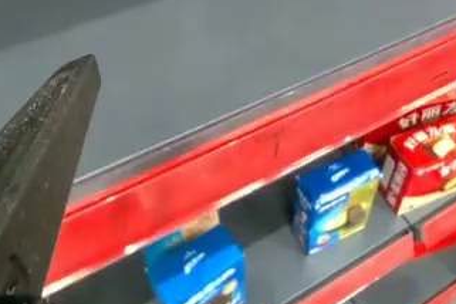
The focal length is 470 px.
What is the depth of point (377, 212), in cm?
65.4
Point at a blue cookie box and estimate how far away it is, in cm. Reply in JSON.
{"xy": [196, 269], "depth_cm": 48.9}
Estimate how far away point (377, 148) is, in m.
0.662
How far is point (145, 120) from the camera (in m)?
0.265
